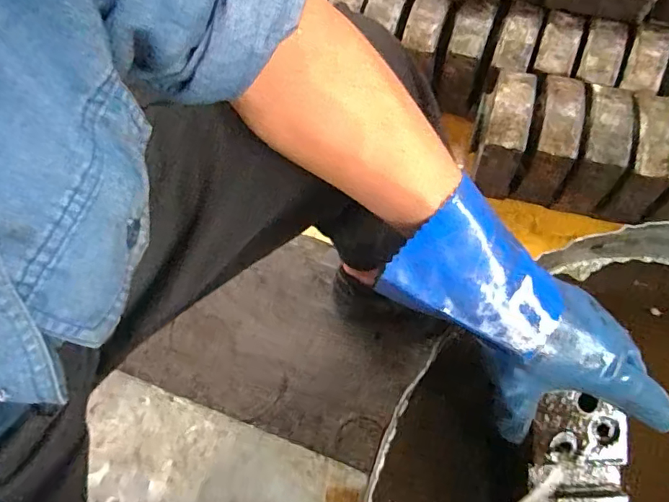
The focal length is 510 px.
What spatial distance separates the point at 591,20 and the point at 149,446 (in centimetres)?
103.1

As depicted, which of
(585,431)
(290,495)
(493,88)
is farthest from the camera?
(493,88)

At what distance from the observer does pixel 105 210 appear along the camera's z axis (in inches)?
10.27

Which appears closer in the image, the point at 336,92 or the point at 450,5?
the point at 336,92

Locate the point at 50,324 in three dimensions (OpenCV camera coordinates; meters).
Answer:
(-0.134, 0.035, 0.250)

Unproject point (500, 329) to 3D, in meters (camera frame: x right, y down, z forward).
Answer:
(0.114, 0.054, 0.343)

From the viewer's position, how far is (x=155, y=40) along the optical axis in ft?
0.84

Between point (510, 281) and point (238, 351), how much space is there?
24.20 inches

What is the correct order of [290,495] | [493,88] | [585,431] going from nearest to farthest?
[585,431] < [290,495] < [493,88]

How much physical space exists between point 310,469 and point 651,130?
0.74m

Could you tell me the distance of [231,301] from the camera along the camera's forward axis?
90.9 cm

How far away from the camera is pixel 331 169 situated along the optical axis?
34.8 centimetres

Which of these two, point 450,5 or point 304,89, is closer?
point 304,89

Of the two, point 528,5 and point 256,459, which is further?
point 528,5

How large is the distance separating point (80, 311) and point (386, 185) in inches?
7.50

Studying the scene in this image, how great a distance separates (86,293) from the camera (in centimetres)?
25.6

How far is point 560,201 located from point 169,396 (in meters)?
0.73

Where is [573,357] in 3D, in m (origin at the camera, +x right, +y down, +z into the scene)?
(0.167, 0.074, 0.346)

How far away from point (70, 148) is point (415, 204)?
0.649ft

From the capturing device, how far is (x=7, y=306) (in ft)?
0.72

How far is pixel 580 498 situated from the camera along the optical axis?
378 mm

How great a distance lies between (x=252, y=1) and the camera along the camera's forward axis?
274 millimetres

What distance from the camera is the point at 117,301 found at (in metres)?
0.28
